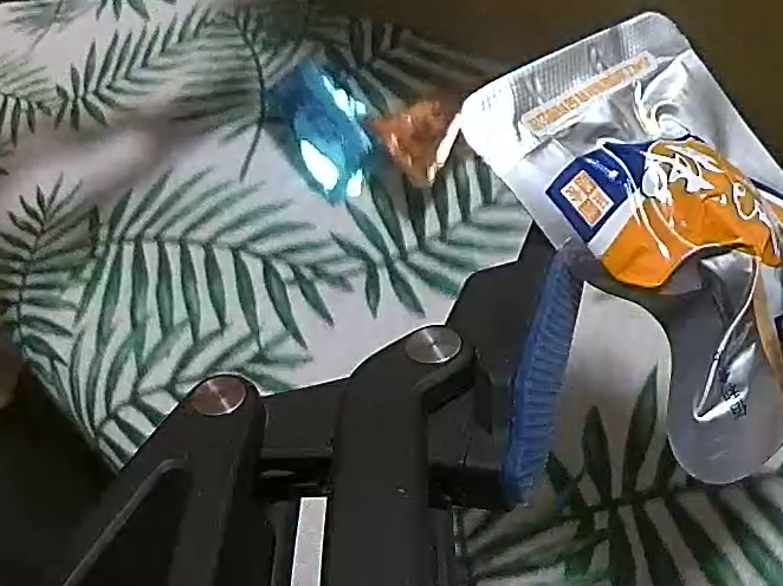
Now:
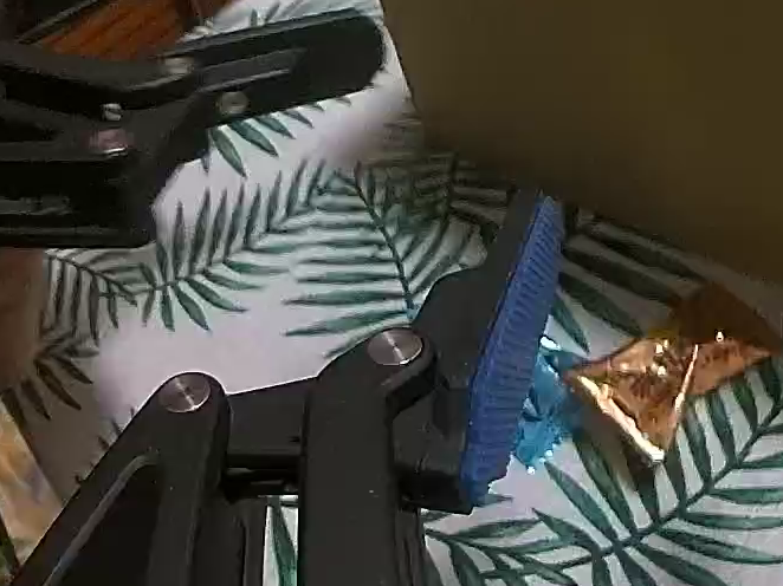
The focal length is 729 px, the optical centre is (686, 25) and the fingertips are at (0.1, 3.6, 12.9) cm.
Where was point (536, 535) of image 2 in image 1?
[329, 252]
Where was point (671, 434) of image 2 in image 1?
[437, 171]
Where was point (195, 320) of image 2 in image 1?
[97, 120]
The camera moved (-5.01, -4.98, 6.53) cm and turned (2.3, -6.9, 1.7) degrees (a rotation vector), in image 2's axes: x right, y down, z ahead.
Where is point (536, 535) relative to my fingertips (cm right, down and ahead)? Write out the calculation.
Match in image 1: (329, 252)
Lens distortion: too large to triangulate
Depth ≈ 15.8 cm
Right of the camera ≈ -4.0 cm
Down from the camera ≈ 13.8 cm
From the fingertips = (right, down, depth) − fingertips = (-4.0, 13.8, 15.8) − (0.1, 3.6, 12.9) = (-4.1, 10.2, 2.9) cm
Would closing now pinch that exact spot? no
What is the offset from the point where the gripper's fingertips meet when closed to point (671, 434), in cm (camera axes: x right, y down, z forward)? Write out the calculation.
Match in image 1: (437, 171)
Lens distortion: too large to triangulate
Depth ≈ 17.6 cm
Right of the camera ≈ -0.4 cm
Down from the camera ≈ 11.1 cm
From the fingertips = (right, down, depth) − fingertips = (-0.4, 11.1, 17.6) − (0.1, 3.6, 12.9) = (-0.5, 7.5, 4.7) cm
Would closing now pinch that exact spot? no
